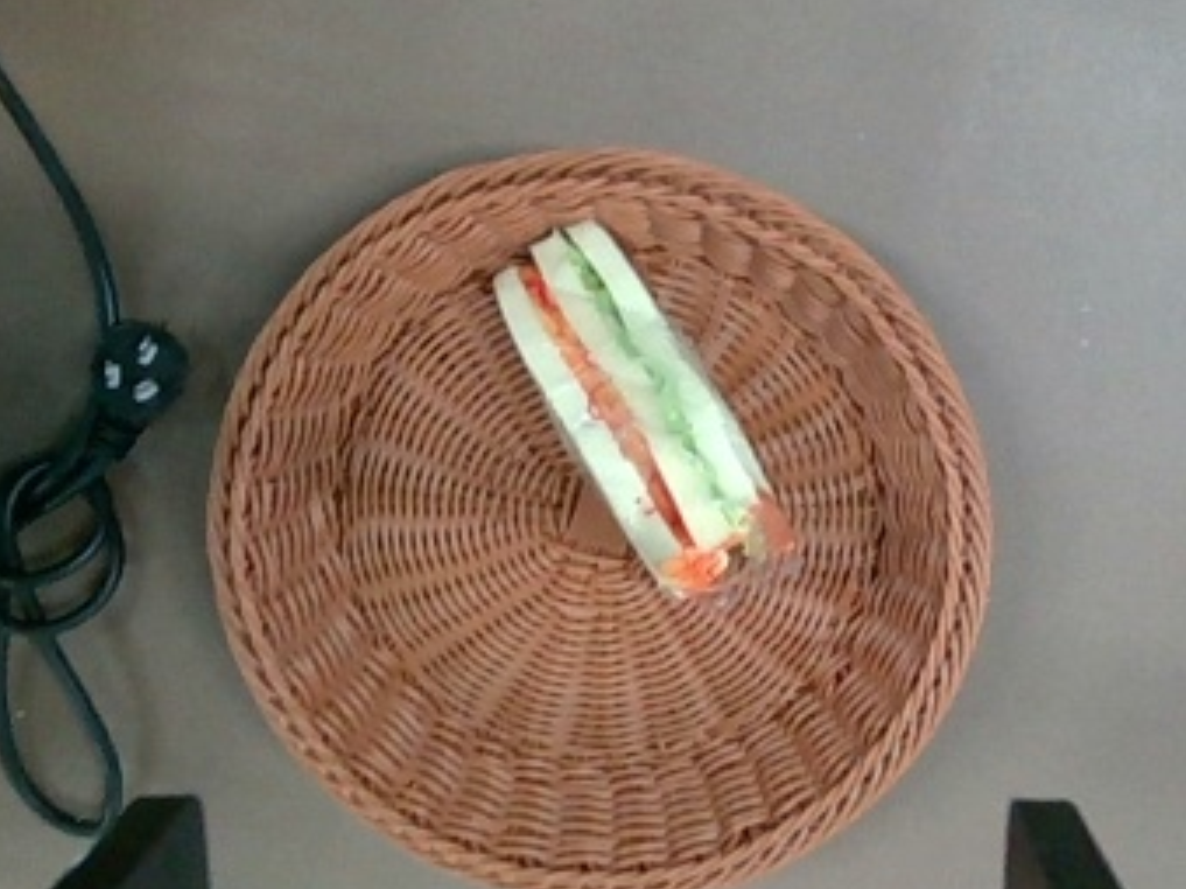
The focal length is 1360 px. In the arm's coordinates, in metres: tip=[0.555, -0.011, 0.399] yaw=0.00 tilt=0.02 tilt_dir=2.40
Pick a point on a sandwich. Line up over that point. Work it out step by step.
Sandwich: at (638, 407)
Going straight down, the gripper lands at: (690, 403)
Error right in the picture: about -0.018 m
Error up in the picture: about -0.002 m
Picture right, in the arm's axes = (cos(yaw), sin(yaw)) = (cos(0.00), sin(0.00)) = (1.000, 0.000)
Picture up, in the arm's axes = (-sin(yaw), cos(yaw)) = (0.000, 1.000)
Move = error right * picture right + error up * picture up = -0.018 * (1.000, 0.000) + (-0.002) * (0.000, 1.000) = (-0.018, -0.002) m
Goal = tip + move = (0.555, -0.011) + (-0.018, -0.002) = (0.537, -0.013) m
Length of the move = sqrt((-0.018)^2 + (-0.002)^2) = 0.018 m
Already lined up (within 0.02 m)? 0.018 < 0.02, so yes
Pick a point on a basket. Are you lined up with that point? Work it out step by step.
Basket: at (365, 680)
Going straight down, the gripper lands at: (690, 403)
Error right in the picture: about -0.138 m
Error up in the picture: about -0.128 m
Picture right, in the arm's axes = (cos(yaw), sin(yaw)) = (cos(0.00), sin(0.00)) = (1.000, 0.000)
Picture up, in the arm's axes = (-sin(yaw), cos(yaw)) = (0.000, 1.000)
Move = error right * picture right + error up * picture up = -0.138 * (1.000, 0.000) + (-0.128) * (0.000, 1.000) = (-0.138, -0.128) m
Goal = tip + move = (0.555, -0.011) + (-0.138, -0.128) = (0.417, -0.139) m
Length of the move = sqrt((-0.138)^2 + (-0.128)^2) = 0.188 m
Lined up (within 0.02 m)? 0.188 >= 0.02, so no
